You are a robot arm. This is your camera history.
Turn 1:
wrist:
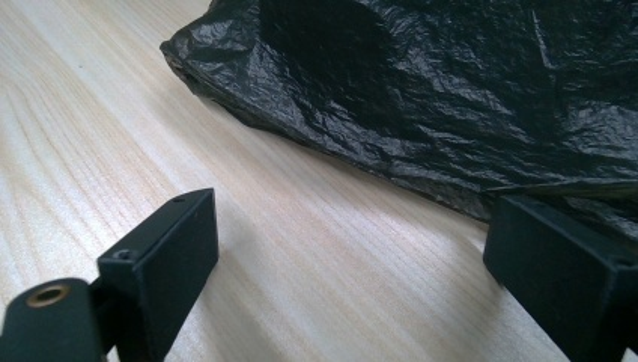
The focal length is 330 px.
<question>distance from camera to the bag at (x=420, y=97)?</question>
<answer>About 10.0 cm</answer>
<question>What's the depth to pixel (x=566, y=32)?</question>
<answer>About 12.0 cm</answer>
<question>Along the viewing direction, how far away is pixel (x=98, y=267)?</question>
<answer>About 5.7 cm</answer>
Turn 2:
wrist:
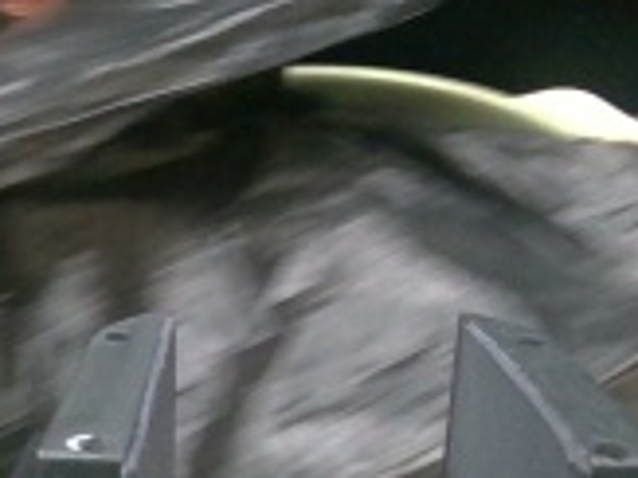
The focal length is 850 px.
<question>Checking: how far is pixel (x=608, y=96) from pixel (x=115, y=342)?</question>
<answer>About 161.0 cm</answer>
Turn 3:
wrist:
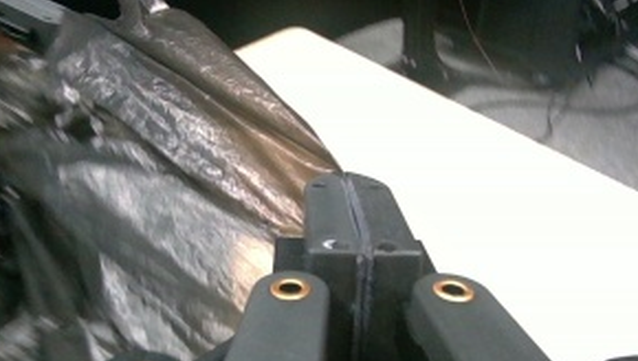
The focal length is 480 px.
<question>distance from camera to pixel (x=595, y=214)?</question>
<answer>About 38.2 cm</answer>
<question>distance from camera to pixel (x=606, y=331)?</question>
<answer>About 31.2 cm</answer>
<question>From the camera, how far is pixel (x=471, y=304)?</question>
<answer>About 6.8 cm</answer>
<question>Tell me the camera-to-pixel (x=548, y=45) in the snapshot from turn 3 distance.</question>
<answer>About 150.3 cm</answer>
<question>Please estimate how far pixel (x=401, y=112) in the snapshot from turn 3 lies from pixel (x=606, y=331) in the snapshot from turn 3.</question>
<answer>About 27.2 cm</answer>
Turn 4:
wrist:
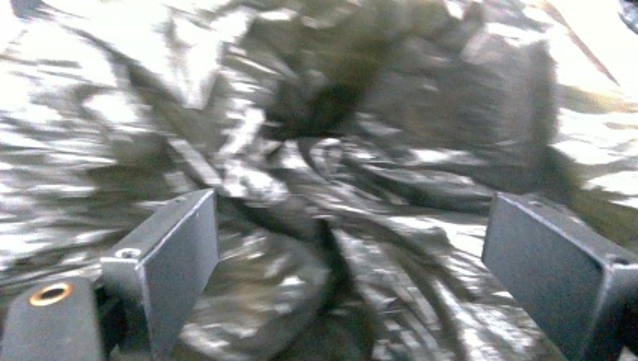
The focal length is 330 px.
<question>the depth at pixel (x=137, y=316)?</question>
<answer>About 6.3 cm</answer>
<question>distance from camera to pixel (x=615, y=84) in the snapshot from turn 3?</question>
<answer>About 164.1 cm</answer>
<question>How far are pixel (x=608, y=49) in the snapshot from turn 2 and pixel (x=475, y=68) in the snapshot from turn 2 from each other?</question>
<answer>About 24.9 cm</answer>
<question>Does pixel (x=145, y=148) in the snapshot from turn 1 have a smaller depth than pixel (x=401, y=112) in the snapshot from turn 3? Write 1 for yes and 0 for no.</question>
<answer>1</answer>
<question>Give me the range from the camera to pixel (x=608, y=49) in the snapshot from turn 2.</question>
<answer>About 153.2 cm</answer>
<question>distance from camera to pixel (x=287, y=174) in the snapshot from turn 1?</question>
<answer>About 11.8 cm</answer>
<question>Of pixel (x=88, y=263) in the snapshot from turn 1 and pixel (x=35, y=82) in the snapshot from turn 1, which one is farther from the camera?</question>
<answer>Pixel (x=35, y=82) in the snapshot from turn 1</answer>
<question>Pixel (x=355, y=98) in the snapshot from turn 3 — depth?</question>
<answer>About 53.5 cm</answer>
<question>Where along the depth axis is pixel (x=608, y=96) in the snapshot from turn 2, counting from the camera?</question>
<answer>About 159.6 cm</answer>
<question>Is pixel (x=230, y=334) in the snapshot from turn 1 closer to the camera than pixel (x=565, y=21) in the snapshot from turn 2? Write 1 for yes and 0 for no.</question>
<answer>1</answer>
